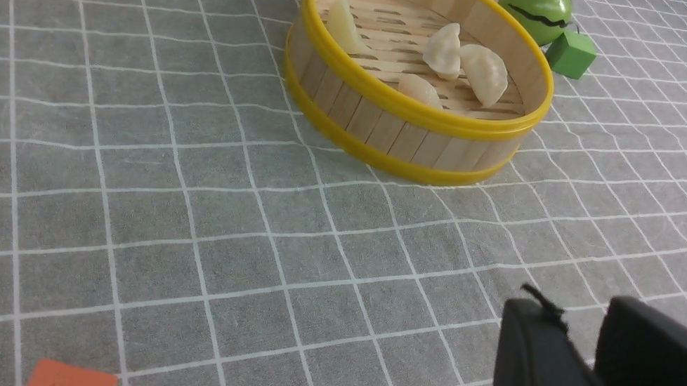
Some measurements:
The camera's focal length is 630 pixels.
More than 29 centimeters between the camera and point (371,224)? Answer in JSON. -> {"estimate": true}
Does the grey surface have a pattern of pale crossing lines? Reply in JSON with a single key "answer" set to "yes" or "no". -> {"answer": "yes"}
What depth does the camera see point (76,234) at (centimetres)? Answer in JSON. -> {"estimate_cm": 36.1}
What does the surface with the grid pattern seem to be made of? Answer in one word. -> Fabric
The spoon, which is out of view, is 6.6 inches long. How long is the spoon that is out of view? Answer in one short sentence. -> The spoon is 6.6 inches long.
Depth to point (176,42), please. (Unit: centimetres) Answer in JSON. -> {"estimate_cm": 50.7}
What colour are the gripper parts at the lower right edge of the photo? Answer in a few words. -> Black or dark grey
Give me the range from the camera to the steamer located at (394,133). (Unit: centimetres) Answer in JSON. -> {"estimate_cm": 46.7}
